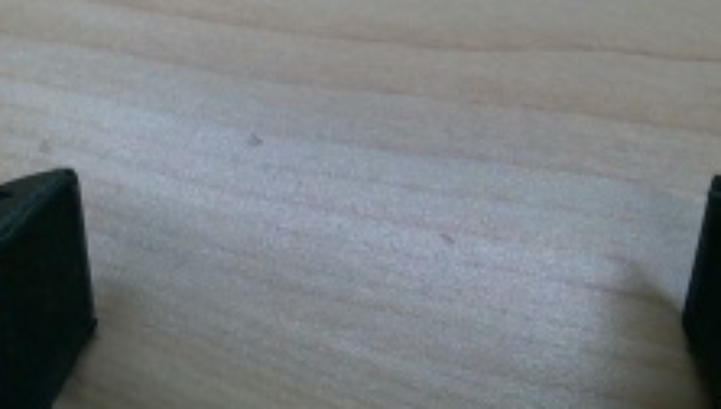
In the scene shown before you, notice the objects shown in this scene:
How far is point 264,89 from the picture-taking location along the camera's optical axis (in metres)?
0.116

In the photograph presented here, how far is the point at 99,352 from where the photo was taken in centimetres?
9.6

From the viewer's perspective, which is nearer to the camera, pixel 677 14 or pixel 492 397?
pixel 492 397

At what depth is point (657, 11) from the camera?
0.415ft

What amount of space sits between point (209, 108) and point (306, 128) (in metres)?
0.016

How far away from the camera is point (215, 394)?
0.310 feet

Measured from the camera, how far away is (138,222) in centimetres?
10.5

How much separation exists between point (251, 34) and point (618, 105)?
63 millimetres

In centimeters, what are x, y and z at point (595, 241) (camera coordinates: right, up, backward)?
(3.5, -0.5, -10.7)

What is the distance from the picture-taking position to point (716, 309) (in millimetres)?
85

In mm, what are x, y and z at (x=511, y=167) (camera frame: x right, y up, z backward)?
(23, 6, -112)

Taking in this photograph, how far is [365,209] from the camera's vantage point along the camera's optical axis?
0.107 metres

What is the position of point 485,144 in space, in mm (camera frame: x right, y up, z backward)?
(20, 10, -113)

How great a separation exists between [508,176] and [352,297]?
0.102 feet

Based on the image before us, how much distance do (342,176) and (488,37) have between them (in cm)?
3.7

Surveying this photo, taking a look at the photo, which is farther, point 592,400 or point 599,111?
point 599,111

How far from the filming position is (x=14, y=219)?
7.2cm

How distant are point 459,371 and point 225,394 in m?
0.032

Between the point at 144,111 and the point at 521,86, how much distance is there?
0.204 ft

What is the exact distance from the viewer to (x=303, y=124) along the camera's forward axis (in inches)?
4.45

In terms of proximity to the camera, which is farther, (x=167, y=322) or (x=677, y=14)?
(x=677, y=14)
